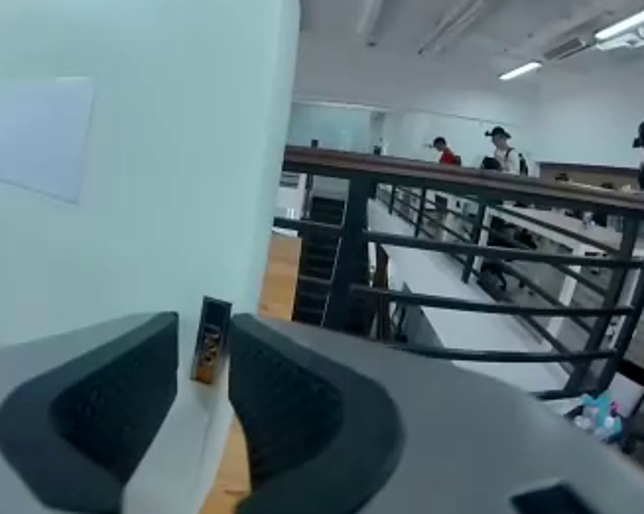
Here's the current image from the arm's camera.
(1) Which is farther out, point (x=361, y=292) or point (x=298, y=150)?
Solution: Point (x=361, y=292)
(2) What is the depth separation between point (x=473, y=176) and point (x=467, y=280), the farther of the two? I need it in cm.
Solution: Roughly 179.9 cm
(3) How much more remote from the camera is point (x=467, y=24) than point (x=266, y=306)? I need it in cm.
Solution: Roughly 372.0 cm
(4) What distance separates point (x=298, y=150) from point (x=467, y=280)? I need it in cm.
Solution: Roughly 231.2 cm
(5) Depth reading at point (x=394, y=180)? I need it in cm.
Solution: Roughly 88.9 cm
